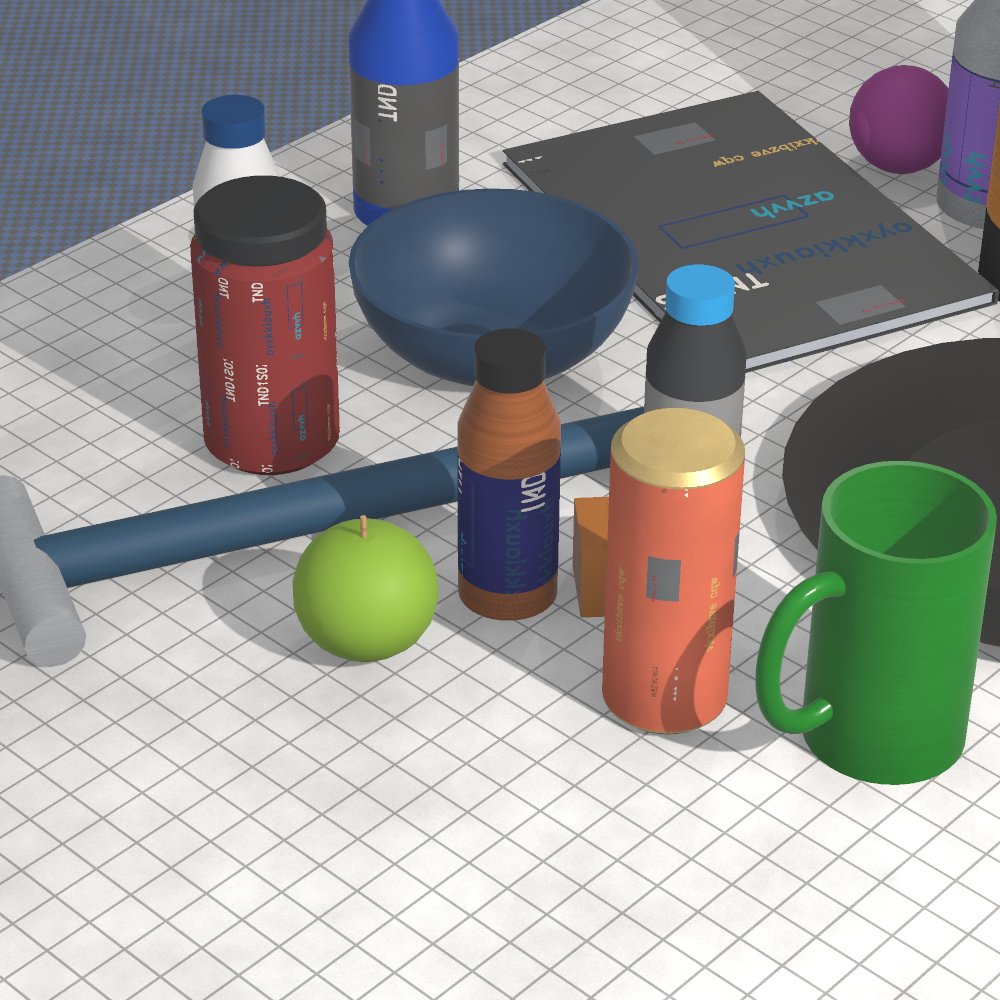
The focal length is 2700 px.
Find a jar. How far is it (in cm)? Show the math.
Pixel: (265, 324)
Edge pixels: (256, 176), (277, 474)
Span in the image = sqrt((277 - 256)**2 + (474 - 176)**2) = 299 px
Physical span ~ 13.9 cm
Depth = focal length * physical span / span in the image = 2700 * 13.9 / 299 = 125.5 cm
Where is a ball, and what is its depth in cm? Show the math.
Pixel: (900, 119)
Edge pixels: (890, 172), (903, 65)
Span in the image = sqrt((903 - 890)**2 + (172 - 65)**2) = 108 px
Physical span ~ 5.9 cm
Depth = focal length * physical span / span in the image = 2700 * 5.9 / 108 = 147.5 cm
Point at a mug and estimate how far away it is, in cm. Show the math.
Pixel: (887, 623)
Edge pixels: (850, 776), (895, 461)
Span in the image = sqrt((895 - 850)**2 + (776 - 461)**2) = 318 px
Physical span ~ 13.1 cm
Depth = focal length * physical span / span in the image = 2700 * 13.1 / 318 = 111.2 cm
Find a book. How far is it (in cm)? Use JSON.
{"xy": [758, 224], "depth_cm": 145.0}
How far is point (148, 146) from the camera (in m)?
3.467
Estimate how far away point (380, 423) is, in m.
1.312
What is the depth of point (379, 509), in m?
1.234
